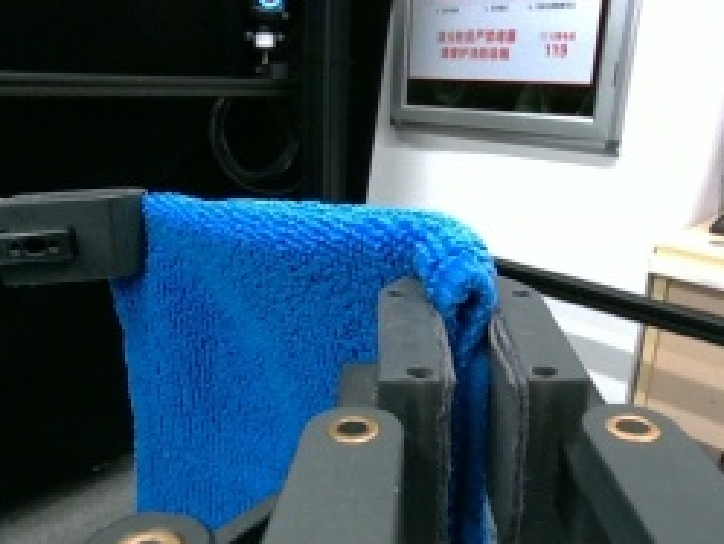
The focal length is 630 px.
Q1. Where in the image can you see a blue towel?
A1. [248, 362]

